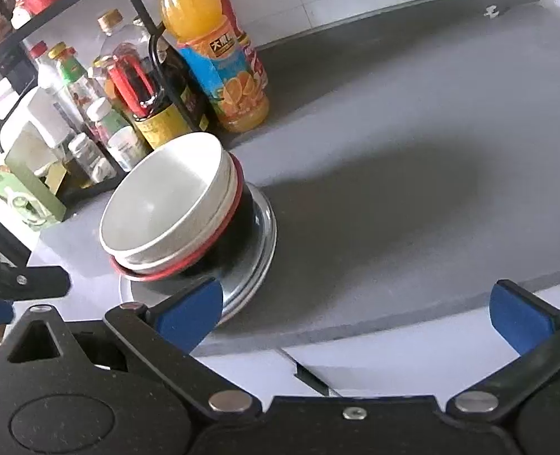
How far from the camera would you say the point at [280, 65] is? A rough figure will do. Approximately 71 cm
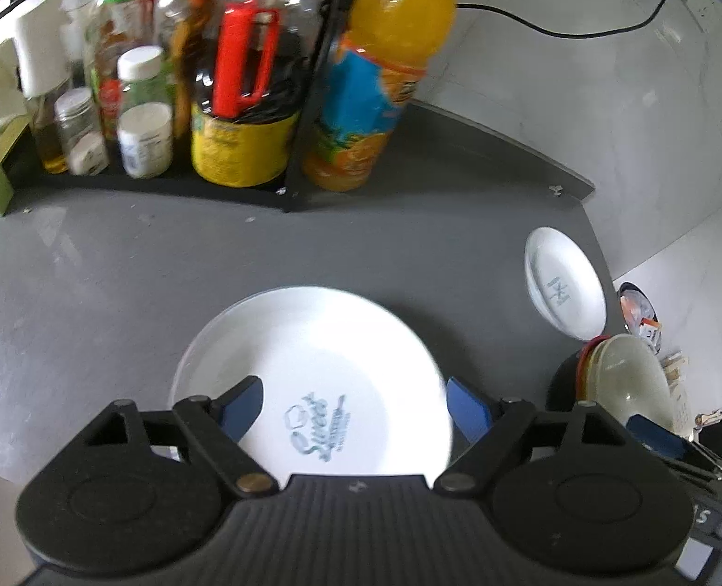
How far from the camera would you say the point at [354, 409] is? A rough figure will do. Approximately 27 cm
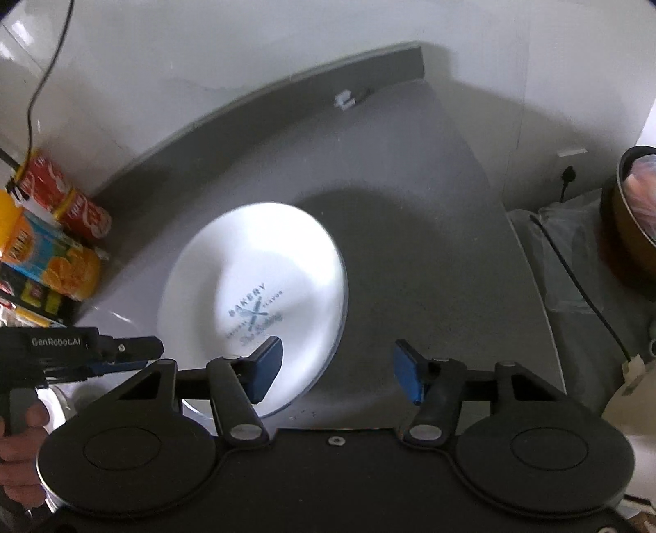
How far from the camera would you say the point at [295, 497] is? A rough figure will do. Approximately 4 cm
